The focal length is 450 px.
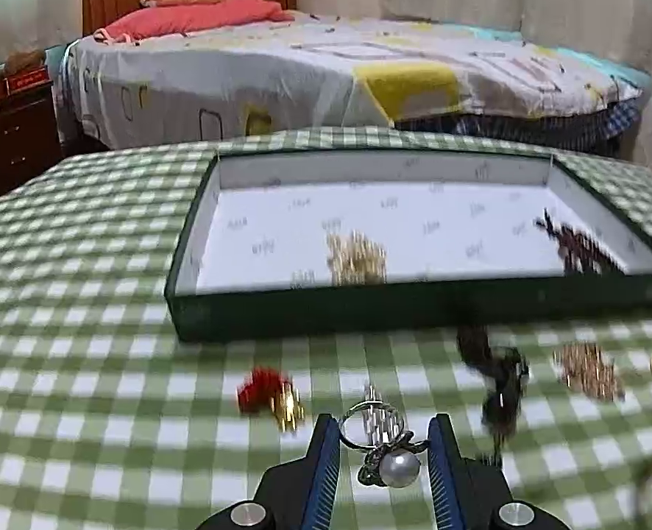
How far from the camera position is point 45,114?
5.583 ft

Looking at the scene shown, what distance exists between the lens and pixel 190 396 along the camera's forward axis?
0.678 ft

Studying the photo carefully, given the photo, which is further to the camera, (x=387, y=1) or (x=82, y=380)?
(x=387, y=1)

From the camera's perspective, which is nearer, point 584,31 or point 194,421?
point 194,421

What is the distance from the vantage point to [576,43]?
1.44 meters

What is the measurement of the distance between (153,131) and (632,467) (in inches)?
49.38

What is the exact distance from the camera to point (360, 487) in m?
0.17

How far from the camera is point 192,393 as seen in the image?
0.21 meters

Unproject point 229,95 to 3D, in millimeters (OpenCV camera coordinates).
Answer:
(-190, -325, 814)

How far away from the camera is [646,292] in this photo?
246 mm

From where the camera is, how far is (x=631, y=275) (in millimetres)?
236

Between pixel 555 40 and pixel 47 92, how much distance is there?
2168 millimetres

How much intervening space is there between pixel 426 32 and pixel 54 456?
176.7 centimetres

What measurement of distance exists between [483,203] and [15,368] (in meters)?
0.38

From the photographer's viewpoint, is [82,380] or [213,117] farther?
[213,117]

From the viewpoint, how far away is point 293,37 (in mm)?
1058

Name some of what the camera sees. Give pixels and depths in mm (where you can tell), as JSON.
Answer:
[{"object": "dark beaded strand", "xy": [580, 246]}, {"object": "checked tablecloth", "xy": [17, 430], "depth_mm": 182}, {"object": "pearl ring", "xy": [388, 453]}, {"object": "red-and-gold charm", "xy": [271, 398], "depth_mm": 201}, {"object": "green tray", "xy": [421, 313], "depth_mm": 237}]

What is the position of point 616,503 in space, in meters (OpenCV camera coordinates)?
(0.124, 0.101, 0.146)
